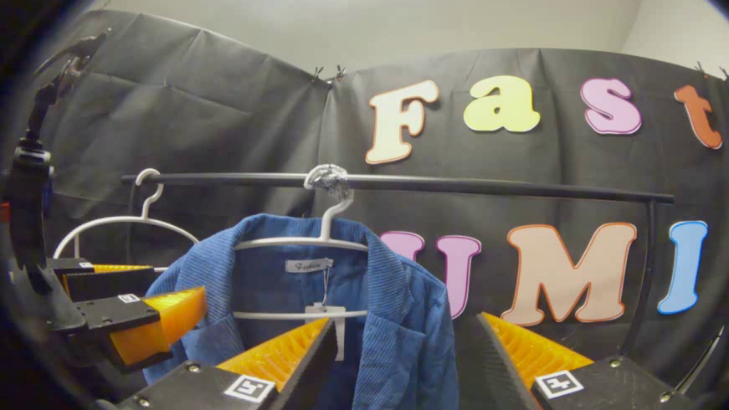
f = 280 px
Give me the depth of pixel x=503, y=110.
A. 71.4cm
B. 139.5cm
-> A
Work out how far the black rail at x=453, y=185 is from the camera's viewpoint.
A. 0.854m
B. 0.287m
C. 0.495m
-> B
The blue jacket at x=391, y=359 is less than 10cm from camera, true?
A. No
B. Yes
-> A
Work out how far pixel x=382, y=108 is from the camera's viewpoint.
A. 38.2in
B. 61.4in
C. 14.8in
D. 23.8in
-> A
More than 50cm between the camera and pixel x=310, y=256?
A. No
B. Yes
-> A
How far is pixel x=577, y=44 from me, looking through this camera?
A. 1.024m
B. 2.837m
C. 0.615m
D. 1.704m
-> C
